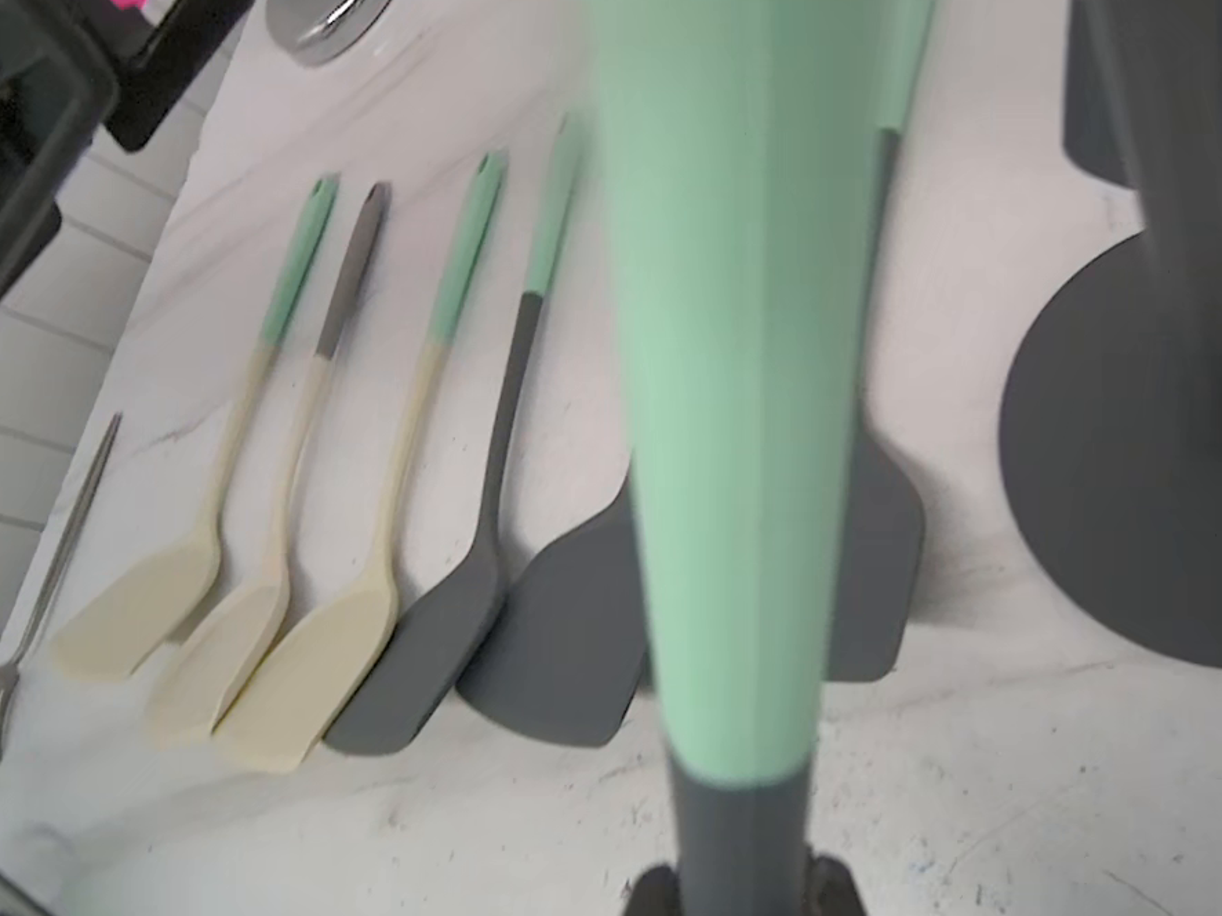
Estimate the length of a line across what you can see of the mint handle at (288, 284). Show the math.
True span ≈ 11.5 cm
Edge pixels: (265, 347), (330, 174)
Span in the image = √((330 − 265)² + (347 − 174)²) = 185 px
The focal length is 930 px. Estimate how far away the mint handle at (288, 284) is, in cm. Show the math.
Depth = focal length × true span / span in the image = 930 × 11.5 / 185 = 57.8 cm
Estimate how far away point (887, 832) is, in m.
0.304
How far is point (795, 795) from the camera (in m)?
0.066
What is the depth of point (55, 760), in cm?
56.7
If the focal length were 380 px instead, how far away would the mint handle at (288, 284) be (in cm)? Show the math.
Depth = focal length × true span / span in the image = 380 × 11.5 / 185 = 23.6 cm
